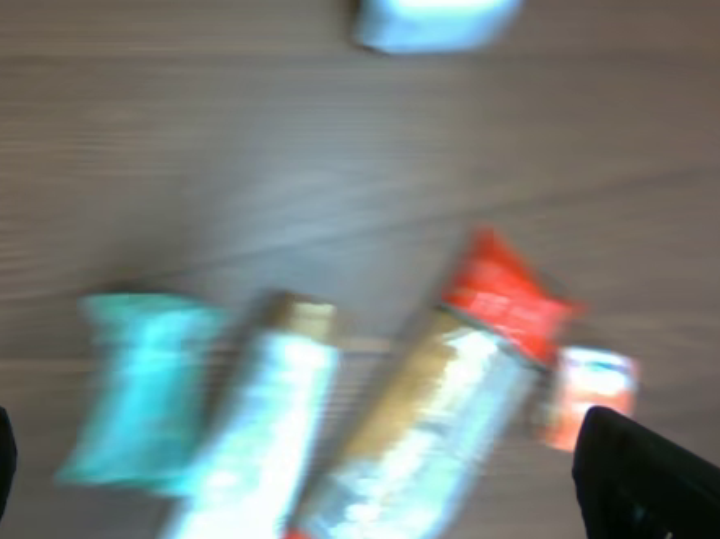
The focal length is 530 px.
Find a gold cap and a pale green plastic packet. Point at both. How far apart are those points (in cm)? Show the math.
Gold cap: pixel (305, 315), depth ≈ 33.3 cm
Pale green plastic packet: pixel (157, 329), depth ≈ 34.2 cm
Gap in the image plane ≈ 9.6 cm
Depth gap = 34.2 − 33.3 = 0.9 cm
Distance = √(gap in the image plane² + depth gap²) = √(9.6² + 0.9²) = 9.6 cm
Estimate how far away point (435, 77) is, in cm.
40.3
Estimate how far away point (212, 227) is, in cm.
37.6
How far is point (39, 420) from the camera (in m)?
0.35
